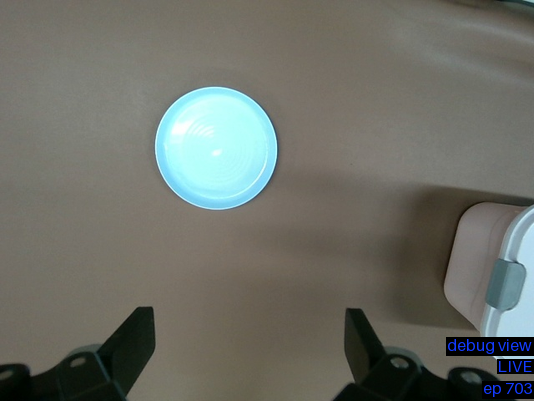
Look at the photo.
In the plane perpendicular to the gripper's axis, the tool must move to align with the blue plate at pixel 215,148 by 7.5 centimetres left and 11.9 centimetres up.
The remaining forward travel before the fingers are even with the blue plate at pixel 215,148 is 35.3 centimetres.
